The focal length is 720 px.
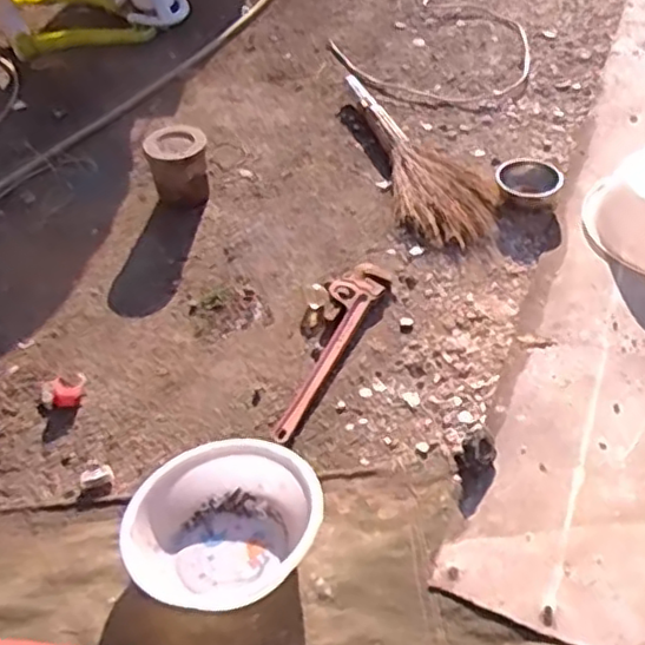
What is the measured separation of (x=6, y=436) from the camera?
1194mm

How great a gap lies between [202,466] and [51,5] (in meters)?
1.79

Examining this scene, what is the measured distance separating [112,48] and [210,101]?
39.4 cm

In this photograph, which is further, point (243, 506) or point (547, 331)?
point (547, 331)

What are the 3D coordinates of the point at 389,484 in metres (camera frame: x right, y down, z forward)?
(0.100, 0.238, 1.081)

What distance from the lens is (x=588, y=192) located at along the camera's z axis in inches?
56.64

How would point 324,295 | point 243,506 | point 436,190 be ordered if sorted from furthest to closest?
point 436,190 → point 324,295 → point 243,506

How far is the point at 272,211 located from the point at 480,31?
2.903ft

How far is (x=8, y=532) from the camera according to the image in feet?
3.55

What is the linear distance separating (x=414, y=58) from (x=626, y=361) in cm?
107.1

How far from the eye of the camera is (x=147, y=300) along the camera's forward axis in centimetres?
139.2

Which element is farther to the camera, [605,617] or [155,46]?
[155,46]

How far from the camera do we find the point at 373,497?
106.4 centimetres

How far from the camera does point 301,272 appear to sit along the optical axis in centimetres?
140.3

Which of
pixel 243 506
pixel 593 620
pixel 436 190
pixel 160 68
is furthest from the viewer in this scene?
pixel 160 68

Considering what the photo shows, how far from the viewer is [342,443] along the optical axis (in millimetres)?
1136

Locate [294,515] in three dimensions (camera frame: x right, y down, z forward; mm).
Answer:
(-39, 270, 1036)

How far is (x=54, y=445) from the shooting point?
117.8cm

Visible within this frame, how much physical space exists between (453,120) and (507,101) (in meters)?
0.15

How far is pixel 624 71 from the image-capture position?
1754 mm

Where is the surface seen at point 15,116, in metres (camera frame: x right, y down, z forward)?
(-0.800, -0.541, 1.901)

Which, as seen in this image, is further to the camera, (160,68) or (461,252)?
(160,68)

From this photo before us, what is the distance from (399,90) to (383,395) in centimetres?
93.2
